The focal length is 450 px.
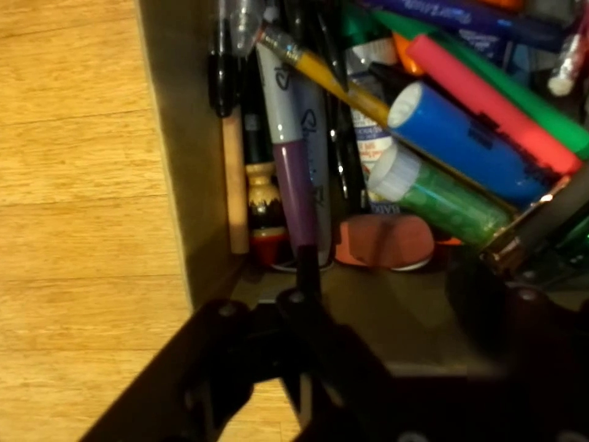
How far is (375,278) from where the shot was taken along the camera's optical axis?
0.182m

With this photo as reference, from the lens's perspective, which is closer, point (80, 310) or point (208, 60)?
point (208, 60)

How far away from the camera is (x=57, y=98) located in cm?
74.4

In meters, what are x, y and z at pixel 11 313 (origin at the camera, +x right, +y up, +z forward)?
(-0.528, -0.173, 0.850)

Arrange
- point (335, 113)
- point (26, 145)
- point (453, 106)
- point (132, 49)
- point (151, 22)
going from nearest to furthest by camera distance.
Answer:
point (151, 22)
point (453, 106)
point (335, 113)
point (132, 49)
point (26, 145)

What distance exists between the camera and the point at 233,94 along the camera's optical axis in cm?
16.7

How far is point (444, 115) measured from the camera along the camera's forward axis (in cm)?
15.4

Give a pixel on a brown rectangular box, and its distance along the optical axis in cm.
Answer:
(191, 166), 15.4 cm

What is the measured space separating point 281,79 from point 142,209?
64.1 centimetres

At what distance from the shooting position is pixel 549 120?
15.6 centimetres

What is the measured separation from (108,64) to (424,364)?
72.9 cm

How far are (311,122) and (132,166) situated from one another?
24.77 inches

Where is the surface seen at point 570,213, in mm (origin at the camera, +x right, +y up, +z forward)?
(97, 2, 156)

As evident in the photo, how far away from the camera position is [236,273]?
0.588ft

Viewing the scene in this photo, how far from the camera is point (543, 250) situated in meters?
0.166

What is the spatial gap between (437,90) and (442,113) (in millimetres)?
12

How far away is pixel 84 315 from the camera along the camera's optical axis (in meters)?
0.819

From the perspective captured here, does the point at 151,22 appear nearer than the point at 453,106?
Yes
